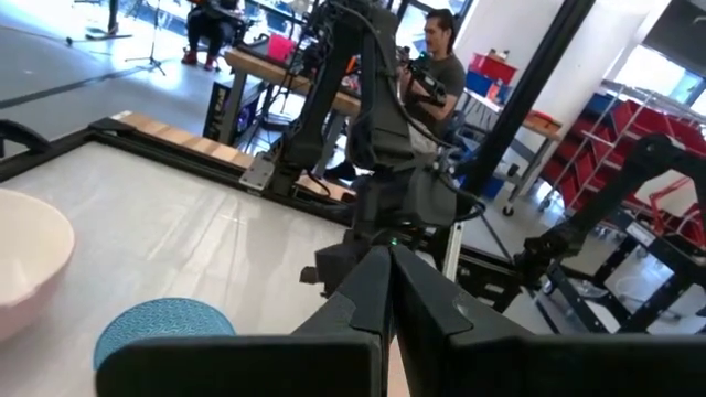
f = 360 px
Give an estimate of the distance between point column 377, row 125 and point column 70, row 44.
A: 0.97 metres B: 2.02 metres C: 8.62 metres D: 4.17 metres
D: 4.17 metres
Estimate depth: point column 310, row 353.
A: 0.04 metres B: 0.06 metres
A: 0.04 metres
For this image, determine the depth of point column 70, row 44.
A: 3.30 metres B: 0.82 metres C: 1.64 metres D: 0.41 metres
A: 3.30 metres
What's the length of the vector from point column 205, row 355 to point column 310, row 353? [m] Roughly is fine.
0.01 metres.
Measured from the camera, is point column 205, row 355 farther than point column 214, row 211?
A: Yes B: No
B: No
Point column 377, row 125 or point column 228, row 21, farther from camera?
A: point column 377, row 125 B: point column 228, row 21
B: point column 228, row 21
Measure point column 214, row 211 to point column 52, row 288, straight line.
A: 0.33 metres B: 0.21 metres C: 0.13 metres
A: 0.33 metres
